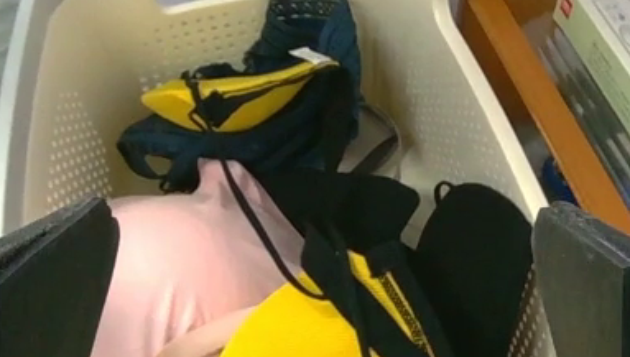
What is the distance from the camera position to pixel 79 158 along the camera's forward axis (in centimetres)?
48.2

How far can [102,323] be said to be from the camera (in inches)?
14.62

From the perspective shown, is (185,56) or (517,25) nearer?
(517,25)

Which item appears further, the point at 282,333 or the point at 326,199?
the point at 326,199

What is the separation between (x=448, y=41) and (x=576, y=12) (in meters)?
0.081

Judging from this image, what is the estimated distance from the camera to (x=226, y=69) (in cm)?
56.2

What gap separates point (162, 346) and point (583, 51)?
0.986ft

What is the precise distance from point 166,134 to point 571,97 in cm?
26.1

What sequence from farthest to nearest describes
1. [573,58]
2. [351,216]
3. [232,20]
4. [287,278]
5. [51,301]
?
[232,20]
[351,216]
[573,58]
[287,278]
[51,301]

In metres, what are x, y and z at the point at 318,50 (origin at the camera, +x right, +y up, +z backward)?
(0.003, 0.091, -0.499)

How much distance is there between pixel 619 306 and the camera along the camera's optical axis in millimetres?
100

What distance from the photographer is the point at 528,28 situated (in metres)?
0.486

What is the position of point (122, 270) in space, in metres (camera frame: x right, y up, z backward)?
(-0.101, -0.048, -0.385)

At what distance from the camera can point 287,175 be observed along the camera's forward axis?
498mm

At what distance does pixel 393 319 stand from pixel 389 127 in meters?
0.217

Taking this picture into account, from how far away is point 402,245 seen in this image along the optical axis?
49.0cm

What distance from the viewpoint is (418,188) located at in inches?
21.74

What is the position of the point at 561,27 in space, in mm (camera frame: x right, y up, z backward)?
(162, 99, -454)

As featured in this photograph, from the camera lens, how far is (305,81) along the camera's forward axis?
47.2 centimetres

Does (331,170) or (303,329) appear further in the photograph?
(331,170)

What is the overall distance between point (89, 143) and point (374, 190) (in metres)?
0.201

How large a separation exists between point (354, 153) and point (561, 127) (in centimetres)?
17.0

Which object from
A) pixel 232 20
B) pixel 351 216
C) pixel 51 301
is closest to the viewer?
pixel 51 301
